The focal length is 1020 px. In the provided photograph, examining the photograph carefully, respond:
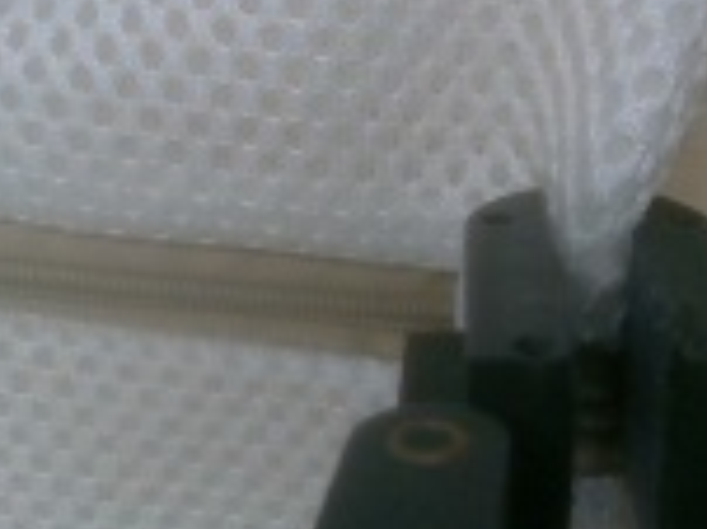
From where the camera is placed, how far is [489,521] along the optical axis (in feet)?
0.215

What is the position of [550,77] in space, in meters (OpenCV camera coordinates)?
(0.019, -0.017, 0.093)

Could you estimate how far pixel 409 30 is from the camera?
9.5 centimetres

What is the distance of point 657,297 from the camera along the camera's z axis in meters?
0.083

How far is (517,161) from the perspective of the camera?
9.6 centimetres

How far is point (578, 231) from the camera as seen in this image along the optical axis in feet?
0.307

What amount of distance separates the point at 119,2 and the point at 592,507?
0.228 ft

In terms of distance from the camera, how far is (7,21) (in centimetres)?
10.7

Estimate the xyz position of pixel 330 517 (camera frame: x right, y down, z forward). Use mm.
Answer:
(-1, 16, 67)

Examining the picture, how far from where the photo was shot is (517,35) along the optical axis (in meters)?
0.093

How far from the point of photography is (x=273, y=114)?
0.101 m

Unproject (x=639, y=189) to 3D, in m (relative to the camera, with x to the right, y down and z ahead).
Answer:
(0.027, -0.007, 0.092)

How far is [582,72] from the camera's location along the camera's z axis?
0.299 ft

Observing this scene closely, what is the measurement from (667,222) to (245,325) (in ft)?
0.152
